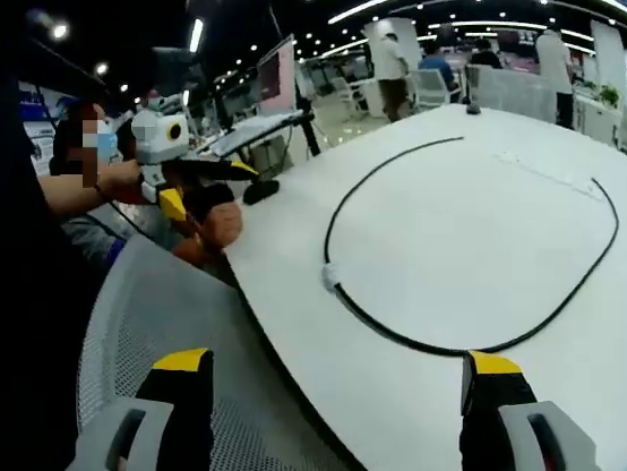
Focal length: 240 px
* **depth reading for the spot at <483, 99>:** 32.0 inches
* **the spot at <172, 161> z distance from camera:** 11.8 inches
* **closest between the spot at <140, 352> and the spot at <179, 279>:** The spot at <140, 352>
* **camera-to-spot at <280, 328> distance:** 10.4 inches
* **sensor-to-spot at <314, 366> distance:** 8.3 inches
